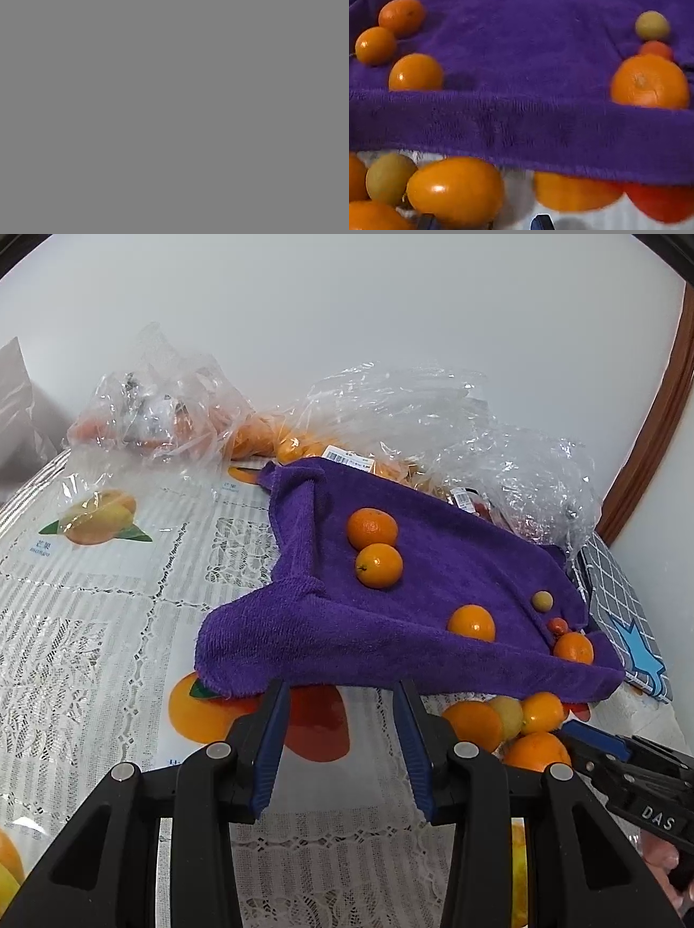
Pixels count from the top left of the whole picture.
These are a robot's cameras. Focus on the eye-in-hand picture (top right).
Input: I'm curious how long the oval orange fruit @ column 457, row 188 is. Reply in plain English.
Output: It comes to about 1.6 inches.
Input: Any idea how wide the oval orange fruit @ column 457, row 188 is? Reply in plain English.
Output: Close to 1.1 inches.
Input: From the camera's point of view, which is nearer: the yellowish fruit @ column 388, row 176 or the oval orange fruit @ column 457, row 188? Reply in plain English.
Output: The nearer one is the oval orange fruit.
